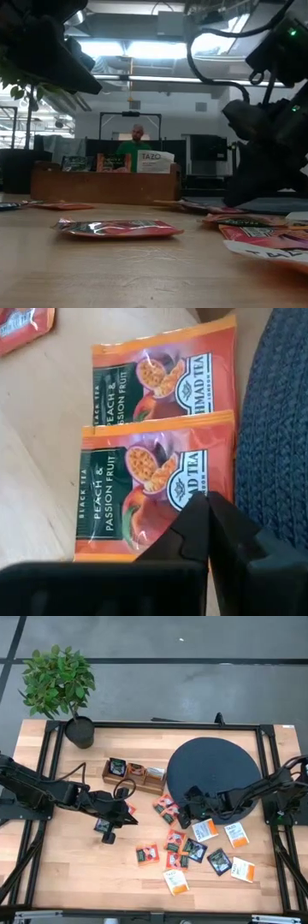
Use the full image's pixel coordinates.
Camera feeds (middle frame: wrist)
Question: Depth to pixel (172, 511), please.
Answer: roughly 11.7 cm

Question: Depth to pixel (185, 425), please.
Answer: roughly 12.2 cm

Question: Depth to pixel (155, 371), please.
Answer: roughly 13.6 cm

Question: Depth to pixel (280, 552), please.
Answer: roughly 6.1 cm

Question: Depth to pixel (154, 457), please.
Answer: roughly 12.6 cm

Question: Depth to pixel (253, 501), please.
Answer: roughly 10.4 cm

